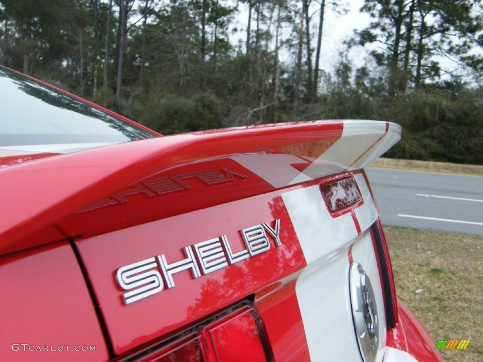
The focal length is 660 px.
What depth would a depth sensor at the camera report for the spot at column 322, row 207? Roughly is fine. 1.18 meters.
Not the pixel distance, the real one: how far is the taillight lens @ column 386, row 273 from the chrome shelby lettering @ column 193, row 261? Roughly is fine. 0.67 meters.
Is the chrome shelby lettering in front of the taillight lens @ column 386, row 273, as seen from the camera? Yes.
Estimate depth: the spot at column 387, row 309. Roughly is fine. 1.45 meters.
